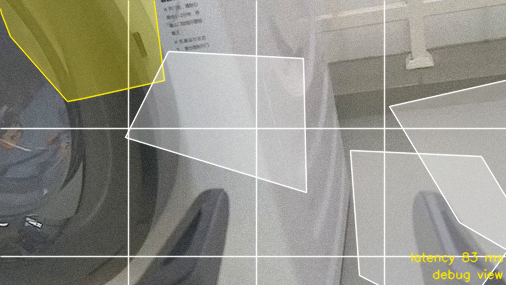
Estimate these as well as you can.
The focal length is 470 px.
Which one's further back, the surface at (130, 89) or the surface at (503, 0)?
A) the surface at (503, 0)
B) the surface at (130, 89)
A
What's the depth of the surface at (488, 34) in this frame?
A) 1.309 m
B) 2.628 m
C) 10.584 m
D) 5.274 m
A
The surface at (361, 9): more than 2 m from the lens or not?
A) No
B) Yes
A
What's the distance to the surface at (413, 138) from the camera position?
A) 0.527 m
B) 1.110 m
B
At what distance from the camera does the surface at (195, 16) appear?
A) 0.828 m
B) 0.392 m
B
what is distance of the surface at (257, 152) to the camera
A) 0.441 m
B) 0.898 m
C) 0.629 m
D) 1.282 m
A
